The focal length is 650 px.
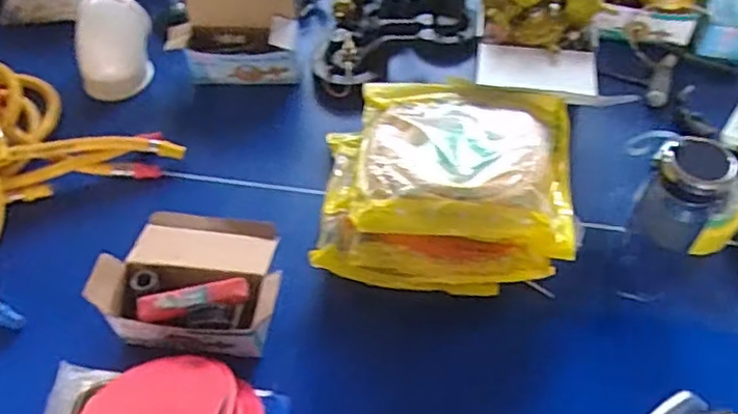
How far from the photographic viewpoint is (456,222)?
736 millimetres

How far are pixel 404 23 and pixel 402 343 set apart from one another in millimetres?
539

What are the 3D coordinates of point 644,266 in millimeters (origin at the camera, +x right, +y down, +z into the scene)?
(349, 75, 826)

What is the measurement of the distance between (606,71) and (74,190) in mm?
826

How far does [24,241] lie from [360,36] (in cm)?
58.2

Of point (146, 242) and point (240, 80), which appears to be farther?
point (240, 80)

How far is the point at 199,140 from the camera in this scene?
107.7 centimetres

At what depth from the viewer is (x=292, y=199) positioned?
909 millimetres

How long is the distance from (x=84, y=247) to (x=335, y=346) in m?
0.369

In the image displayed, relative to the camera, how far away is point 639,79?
1028 millimetres

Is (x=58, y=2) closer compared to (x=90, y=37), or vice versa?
(x=90, y=37)

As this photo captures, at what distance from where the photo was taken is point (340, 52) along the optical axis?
1059 millimetres

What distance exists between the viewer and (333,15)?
1.149 m

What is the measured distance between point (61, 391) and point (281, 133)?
52.8 cm

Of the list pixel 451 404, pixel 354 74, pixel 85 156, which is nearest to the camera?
pixel 451 404

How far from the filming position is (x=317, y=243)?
0.855m

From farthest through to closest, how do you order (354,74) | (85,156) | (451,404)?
(354,74)
(85,156)
(451,404)

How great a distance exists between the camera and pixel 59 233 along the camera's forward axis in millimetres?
887

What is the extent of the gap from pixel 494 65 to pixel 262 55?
363 mm

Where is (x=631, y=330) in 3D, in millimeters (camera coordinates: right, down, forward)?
(325, 153, 806)

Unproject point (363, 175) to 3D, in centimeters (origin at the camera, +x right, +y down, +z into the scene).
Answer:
(-0.6, -3.7, 78.3)

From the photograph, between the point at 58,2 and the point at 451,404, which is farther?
the point at 58,2

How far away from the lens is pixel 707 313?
805 mm
